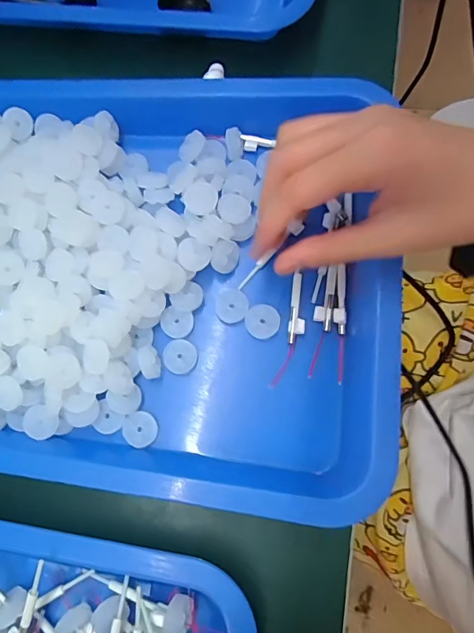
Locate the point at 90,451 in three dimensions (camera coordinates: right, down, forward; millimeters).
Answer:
(-90, 82, 260)

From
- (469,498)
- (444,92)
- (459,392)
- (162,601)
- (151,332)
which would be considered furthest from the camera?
(444,92)

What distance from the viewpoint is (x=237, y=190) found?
291 mm

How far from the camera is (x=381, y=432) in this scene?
238 mm

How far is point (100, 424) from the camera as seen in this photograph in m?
0.262

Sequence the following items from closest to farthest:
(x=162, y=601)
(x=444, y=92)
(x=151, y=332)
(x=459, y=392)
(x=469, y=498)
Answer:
(x=162, y=601)
(x=151, y=332)
(x=469, y=498)
(x=459, y=392)
(x=444, y=92)

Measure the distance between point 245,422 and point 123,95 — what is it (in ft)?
0.753

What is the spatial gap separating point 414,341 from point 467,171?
0.832 feet

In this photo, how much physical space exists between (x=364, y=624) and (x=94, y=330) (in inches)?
37.40

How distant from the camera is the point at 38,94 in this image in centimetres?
29.6

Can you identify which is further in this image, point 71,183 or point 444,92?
point 444,92

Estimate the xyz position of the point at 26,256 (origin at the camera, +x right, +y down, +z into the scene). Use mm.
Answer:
(-136, -39, 272)

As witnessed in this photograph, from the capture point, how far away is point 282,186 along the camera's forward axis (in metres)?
0.226

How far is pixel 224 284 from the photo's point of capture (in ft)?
0.949

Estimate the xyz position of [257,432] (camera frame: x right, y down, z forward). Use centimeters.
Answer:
(1.0, 6.9, 26.6)

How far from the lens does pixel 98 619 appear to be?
232 mm

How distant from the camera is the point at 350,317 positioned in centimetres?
27.9

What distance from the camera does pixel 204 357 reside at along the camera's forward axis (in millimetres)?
280

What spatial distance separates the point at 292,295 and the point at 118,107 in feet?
0.576

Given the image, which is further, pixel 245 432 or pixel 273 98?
pixel 273 98

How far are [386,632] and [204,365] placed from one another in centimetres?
91.1

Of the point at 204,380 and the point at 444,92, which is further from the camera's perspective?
the point at 444,92
